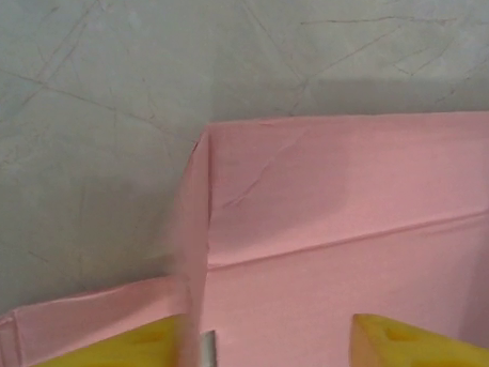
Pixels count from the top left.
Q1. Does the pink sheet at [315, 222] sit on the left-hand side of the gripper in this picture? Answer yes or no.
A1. no

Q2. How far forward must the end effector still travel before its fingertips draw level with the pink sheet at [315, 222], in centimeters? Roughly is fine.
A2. 4 centimeters

